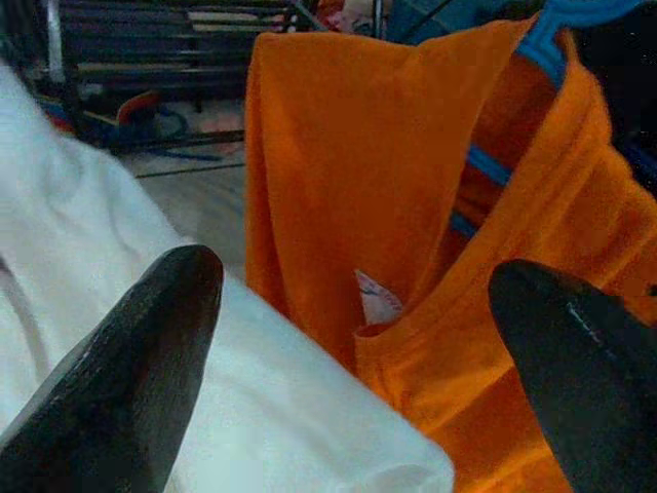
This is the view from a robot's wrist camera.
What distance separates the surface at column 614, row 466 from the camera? approx. 6.5 cm
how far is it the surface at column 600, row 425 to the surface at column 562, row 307 approx. 2.0 cm
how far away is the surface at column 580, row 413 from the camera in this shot approx. 7.1 cm
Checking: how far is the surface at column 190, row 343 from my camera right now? approx. 8.0 cm
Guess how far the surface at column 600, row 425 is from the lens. approx. 6.6 cm
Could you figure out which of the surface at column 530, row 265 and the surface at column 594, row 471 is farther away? the surface at column 530, row 265
